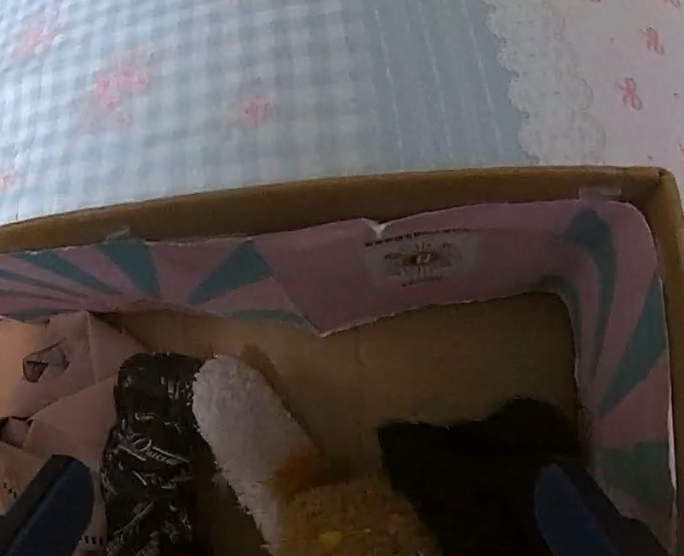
Input: For this image, determine the depth of pixel (20, 402).
Output: 19.7 cm
Input: Estimate the distance between the camera and pixel (280, 335).
Output: 19.5 cm
Input: the depth at pixel (451, 362)?
Output: 18.1 cm
Input: How far is pixel (186, 464) from pixel (577, 246)?
Output: 15.0 cm
Input: Let me know whether pixel (640, 144) is farther from the camera than 8 cm.
Output: Yes
Input: I want to know how far pixel (280, 335) is from pixel (640, 144).
Output: 16.6 cm
Input: Depth-wise, pixel (577, 246) or pixel (277, 88): which comes first?
Output: Pixel (577, 246)
